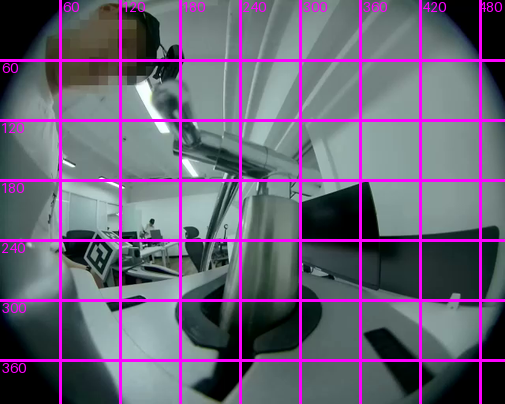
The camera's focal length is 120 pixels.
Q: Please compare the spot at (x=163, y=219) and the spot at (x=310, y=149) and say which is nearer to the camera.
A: The spot at (x=310, y=149)
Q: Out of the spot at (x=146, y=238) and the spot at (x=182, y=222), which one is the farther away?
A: The spot at (x=182, y=222)
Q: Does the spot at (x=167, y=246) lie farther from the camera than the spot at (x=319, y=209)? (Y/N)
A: Y
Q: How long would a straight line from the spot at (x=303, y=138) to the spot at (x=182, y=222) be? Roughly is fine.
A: Around 4.2 metres
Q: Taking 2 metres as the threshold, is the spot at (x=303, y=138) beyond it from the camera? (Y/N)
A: N
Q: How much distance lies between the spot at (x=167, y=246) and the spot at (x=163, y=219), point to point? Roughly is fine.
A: Around 1.6 metres
